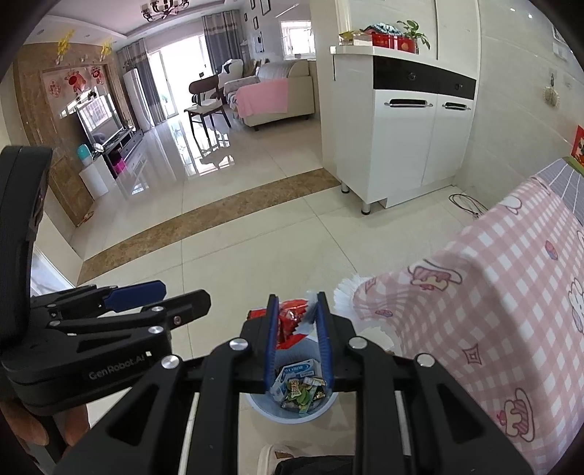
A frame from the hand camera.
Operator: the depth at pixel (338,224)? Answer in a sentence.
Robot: It's 116.7 centimetres away.
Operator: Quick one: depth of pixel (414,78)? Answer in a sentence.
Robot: That's 67.0 centimetres.
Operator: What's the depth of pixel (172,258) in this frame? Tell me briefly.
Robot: About 112.3 centimetres.
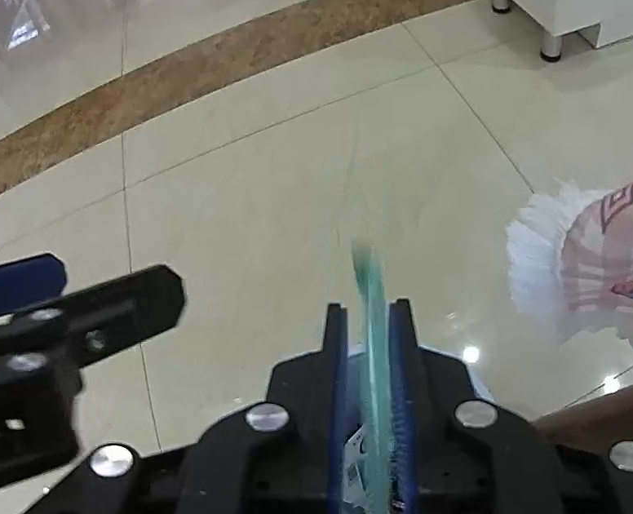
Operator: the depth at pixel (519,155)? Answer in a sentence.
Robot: It's 90.1 centimetres away.
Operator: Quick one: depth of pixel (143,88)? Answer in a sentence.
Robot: That's 127.7 centimetres.
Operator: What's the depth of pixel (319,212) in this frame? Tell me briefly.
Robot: About 93.9 centimetres.
